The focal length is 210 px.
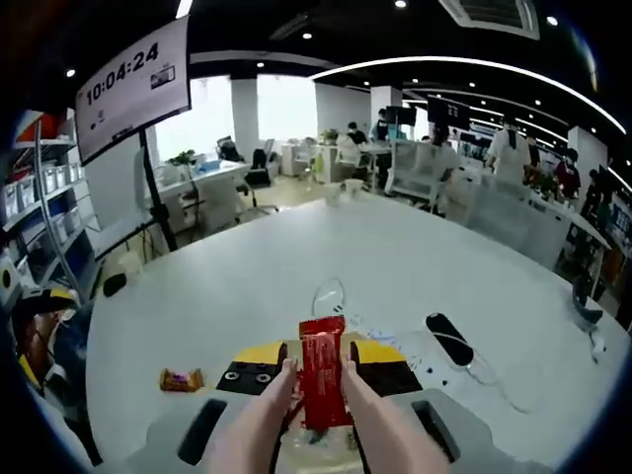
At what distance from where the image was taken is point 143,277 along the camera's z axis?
0.441 metres

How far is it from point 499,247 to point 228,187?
2.496 metres

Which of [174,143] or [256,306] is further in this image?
[174,143]

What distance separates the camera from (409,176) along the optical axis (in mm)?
1794

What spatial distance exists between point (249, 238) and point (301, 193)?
3061mm

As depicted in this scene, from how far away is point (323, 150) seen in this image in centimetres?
367.0

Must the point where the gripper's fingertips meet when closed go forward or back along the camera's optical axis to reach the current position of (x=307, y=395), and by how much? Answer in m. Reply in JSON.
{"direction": "back", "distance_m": 0.030}

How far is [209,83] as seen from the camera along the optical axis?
3.035 m

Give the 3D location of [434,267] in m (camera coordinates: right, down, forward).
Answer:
(0.284, 0.056, 0.464)

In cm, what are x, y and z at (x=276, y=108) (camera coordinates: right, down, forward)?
(-108.0, -335.6, 426.5)

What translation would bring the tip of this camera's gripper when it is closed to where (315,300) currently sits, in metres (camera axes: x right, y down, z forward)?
(-0.020, 0.053, 0.266)

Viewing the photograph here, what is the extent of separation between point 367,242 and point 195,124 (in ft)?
15.207

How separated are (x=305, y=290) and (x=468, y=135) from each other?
662.6 cm

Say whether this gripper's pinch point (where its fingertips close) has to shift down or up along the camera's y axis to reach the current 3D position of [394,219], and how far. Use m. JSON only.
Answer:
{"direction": "up", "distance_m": 0.144}

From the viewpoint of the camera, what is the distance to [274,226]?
67.7cm

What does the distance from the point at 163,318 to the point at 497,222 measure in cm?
106.0

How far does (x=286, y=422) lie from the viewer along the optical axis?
18.5 centimetres

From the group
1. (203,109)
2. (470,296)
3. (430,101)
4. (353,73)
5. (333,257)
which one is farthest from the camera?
(353,73)

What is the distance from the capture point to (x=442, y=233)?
61.4cm

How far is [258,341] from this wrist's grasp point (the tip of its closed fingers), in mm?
241

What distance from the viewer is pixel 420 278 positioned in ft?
1.416

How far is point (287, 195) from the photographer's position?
11.429ft

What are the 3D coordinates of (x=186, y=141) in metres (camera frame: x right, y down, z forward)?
(-2.803, -2.159, 3.329)

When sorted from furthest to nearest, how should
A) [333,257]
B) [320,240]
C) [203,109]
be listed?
[203,109] → [320,240] → [333,257]

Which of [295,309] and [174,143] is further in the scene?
[174,143]

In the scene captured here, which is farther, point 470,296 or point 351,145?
point 351,145

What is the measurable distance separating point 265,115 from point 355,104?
9.685ft
